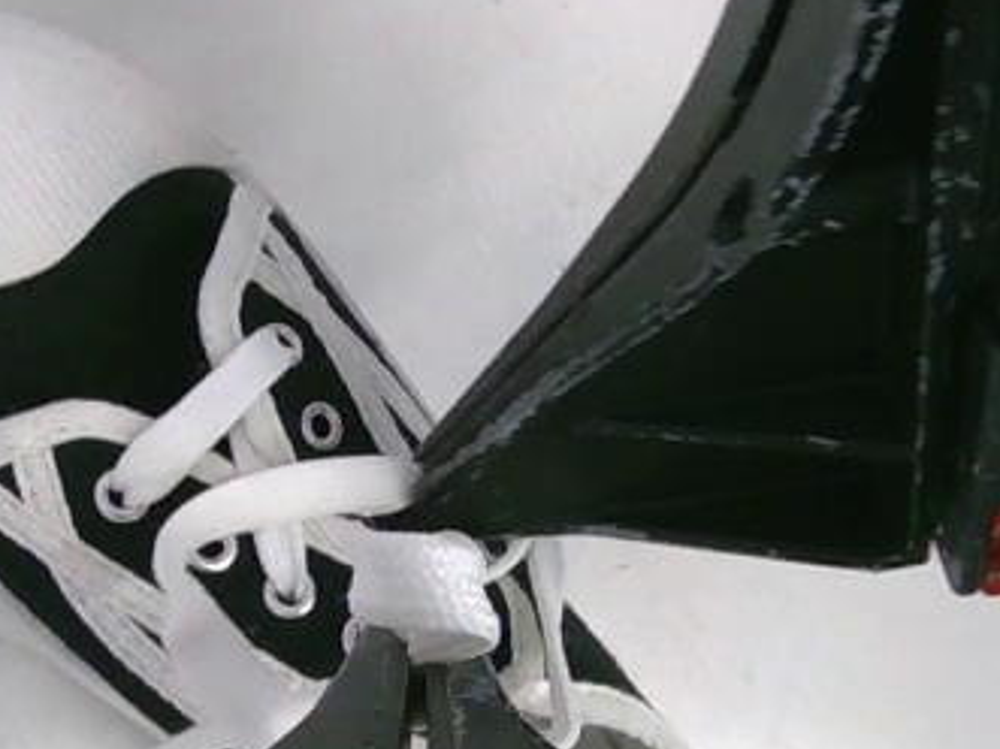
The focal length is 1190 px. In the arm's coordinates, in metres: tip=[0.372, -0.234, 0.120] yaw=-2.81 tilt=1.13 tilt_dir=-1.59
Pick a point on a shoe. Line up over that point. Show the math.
Shoe: pixel (16, 303)
Where the gripper would land: (250, 650)
Offset right in the picture ≈ -0.034 m
Offset up in the picture ≈ 0.055 m
Picture right, in the arm's axes = (cos(yaw), sin(yaw)) = (cos(-2.81), sin(-2.81)) = (-0.946, -0.326)
Picture up, in the arm's axes = (-sin(yaw), cos(yaw)) = (0.326, -0.946)
Move = offset right × picture right + offset up × picture up = -0.034 × (-0.946, -0.326) + 0.055 × (0.326, -0.946) = (0.050, -0.041) m
Goal = tip + move = (0.372, -0.234) + (0.050, -0.041) = (0.422, -0.275) m
Length of the move = √(0.050² + (-0.041)²) = 0.065 m
Lined up before moving (within 0.02 m)? 0.065 ≥ 0.02, so no
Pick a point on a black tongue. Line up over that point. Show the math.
Black tongue: pixel (98, 327)
Where the gripper would land: (250, 650)
Offset right in the picture ≈ -0.021 m
Offset up in the picture ≈ 0.053 m
Picture right, in the arm's axes = (cos(yaw), sin(yaw)) = (cos(-2.81), sin(-2.81)) = (-0.946, -0.326)
Picture up, in the arm's axes = (-sin(yaw), cos(yaw)) = (0.326, -0.946)
Move = offset right × picture right + offset up × picture up = -0.021 × (-0.946, -0.326) + 0.053 × (0.326, -0.946) = (0.037, -0.043) m
Goal = tip + move = (0.372, -0.234) + (0.037, -0.043) = (0.409, -0.277) m
Length of the move = √(0.037² + (-0.043)²) = 0.057 m
Lined up before moving (within 0.02 m)? 0.057 ≥ 0.02, so no
